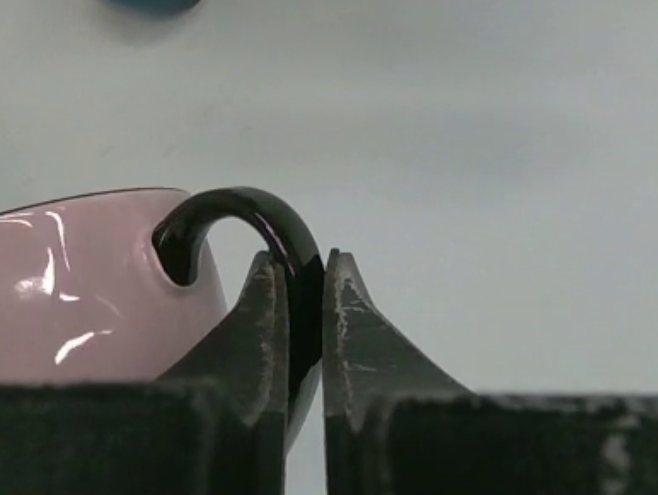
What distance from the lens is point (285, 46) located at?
0.400m

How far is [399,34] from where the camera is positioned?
14.79 inches

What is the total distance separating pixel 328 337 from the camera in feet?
0.325

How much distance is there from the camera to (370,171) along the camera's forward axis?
38.1 cm

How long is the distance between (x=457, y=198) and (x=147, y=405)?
0.341 meters

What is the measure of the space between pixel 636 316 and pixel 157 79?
1.042 ft

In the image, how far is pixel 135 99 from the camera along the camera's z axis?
43.7 cm

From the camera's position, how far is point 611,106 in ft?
1.108

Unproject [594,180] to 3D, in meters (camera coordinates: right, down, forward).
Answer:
(0.136, -0.035, 0.341)

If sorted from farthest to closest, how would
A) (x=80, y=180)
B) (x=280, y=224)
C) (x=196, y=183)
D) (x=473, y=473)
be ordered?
1. (x=80, y=180)
2. (x=196, y=183)
3. (x=280, y=224)
4. (x=473, y=473)

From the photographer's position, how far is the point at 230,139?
412 millimetres

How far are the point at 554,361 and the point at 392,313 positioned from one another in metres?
0.088

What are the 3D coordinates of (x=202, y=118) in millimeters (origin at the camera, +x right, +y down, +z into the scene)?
(-81, -82, 420)

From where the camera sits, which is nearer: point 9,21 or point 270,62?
point 270,62

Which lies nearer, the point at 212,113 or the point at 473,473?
the point at 473,473

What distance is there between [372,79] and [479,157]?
7.8 centimetres

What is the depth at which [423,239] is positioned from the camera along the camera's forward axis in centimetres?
37.1

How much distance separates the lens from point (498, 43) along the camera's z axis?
1.171 ft

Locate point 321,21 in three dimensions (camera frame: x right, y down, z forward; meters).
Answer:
(-0.005, -0.136, 0.392)

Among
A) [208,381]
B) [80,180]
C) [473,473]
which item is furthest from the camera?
[80,180]

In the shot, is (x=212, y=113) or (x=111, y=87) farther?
(x=111, y=87)

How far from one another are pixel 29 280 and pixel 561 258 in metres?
0.263

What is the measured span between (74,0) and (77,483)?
493 mm
